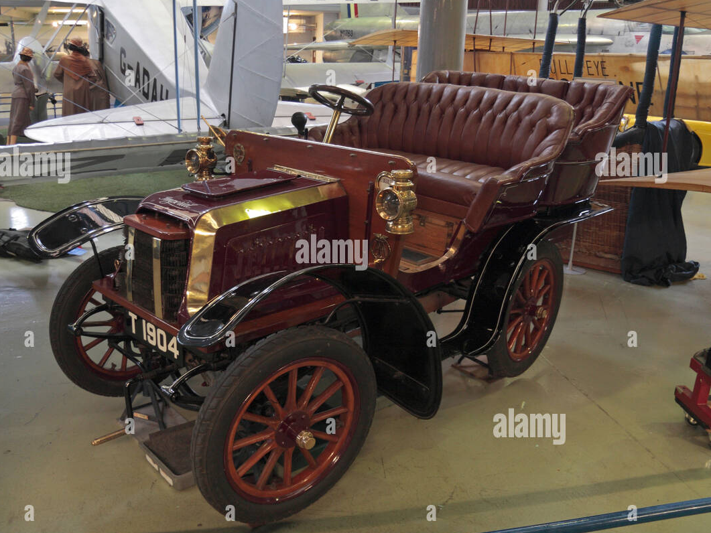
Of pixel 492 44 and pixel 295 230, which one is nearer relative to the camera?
pixel 295 230

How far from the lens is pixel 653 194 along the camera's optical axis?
5.39 m

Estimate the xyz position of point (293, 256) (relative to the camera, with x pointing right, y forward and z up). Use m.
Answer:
(-0.26, 2.62, 0.04)

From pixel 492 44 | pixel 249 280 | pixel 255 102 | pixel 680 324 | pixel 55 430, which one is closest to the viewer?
pixel 249 280

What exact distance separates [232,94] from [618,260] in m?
4.59

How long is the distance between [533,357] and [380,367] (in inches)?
53.3

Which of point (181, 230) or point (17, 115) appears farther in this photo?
point (17, 115)

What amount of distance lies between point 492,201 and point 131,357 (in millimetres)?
1887

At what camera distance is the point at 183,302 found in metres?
2.33

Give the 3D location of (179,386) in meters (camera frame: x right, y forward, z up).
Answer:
(-0.67, 2.30, -0.45)

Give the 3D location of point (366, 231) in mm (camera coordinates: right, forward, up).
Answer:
(49, 2740, 155)

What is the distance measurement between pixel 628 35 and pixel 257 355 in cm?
1925

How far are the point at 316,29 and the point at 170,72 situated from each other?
71.3ft

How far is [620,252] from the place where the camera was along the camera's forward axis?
5642mm

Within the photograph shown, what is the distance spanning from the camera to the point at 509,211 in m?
3.33

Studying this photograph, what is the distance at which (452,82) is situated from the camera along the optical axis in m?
4.91

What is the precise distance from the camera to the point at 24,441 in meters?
2.81

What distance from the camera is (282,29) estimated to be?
7.30 metres

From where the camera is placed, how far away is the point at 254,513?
7.33 ft

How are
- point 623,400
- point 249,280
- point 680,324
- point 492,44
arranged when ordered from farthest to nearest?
1. point 492,44
2. point 680,324
3. point 623,400
4. point 249,280

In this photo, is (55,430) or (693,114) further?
(693,114)

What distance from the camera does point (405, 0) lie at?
19.6 m

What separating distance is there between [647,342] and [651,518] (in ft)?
9.15
